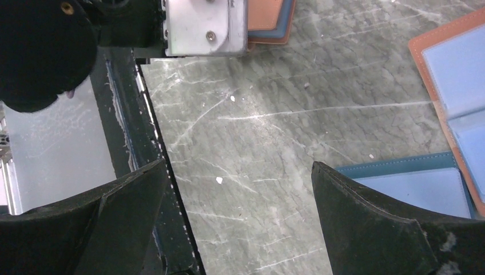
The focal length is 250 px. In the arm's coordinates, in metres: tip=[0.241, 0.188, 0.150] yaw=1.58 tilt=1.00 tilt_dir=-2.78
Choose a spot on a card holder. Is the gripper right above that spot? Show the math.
Card holder: pixel (446, 48)
Spot straight below the gripper: (304, 158)
Error right in the image ≈ 0.124 m
Error up in the image ≈ 0.091 m
Image right, in the arm's axes = (cos(yaw), sin(yaw)) = (cos(1.58), sin(1.58)) = (-0.009, 1.000)
Image up, in the arm's axes = (-sin(yaw), cos(yaw)) = (-1.000, -0.009)
Move = error right × image right + error up × image up = 0.124 × (-0.009, 1.000) + 0.091 × (-1.000, -0.009) = (-0.092, 0.123) m
Target = tip + move = (0.241, 0.188) + (-0.092, 0.123) = (0.149, 0.311) m
Length of the move = √((-0.092)² + 0.123²) = 0.154 m
Lined up (within 0.02 m)? 0.154 ≥ 0.02, so no
